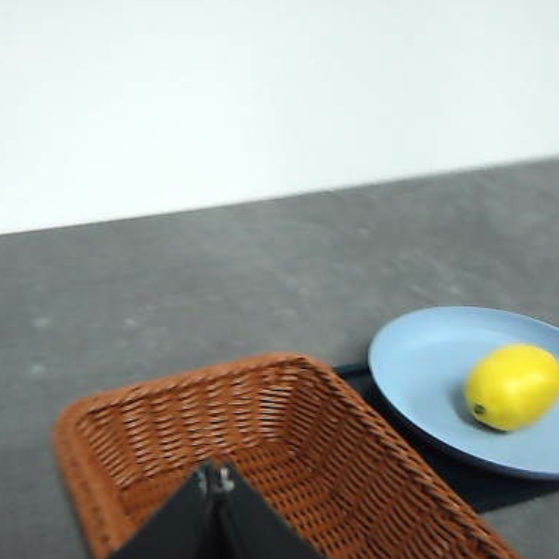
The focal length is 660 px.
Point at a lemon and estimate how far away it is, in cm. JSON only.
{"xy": [514, 386], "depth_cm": 46.8}
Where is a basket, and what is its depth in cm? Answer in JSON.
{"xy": [307, 441], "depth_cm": 46.0}
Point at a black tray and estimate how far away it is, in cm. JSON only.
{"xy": [488, 489], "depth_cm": 45.4}
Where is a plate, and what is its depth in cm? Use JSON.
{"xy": [426, 351], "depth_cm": 57.2}
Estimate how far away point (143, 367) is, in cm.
56.5
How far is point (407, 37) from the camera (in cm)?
81.5
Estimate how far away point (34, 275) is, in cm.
68.8
